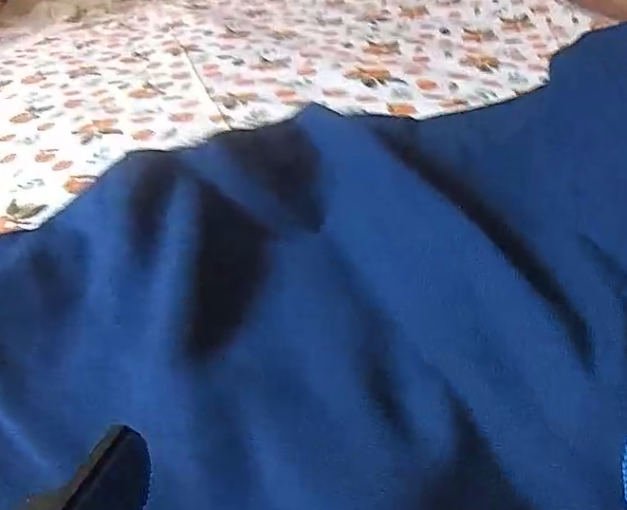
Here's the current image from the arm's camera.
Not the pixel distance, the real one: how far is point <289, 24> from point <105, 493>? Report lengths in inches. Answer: 32 inches
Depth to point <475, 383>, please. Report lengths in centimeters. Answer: 18 centimeters
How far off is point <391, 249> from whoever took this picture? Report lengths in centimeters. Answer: 25 centimeters
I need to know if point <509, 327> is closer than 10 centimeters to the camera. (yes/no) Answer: No
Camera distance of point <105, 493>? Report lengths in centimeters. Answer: 9 centimeters
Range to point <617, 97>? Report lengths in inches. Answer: 8 inches
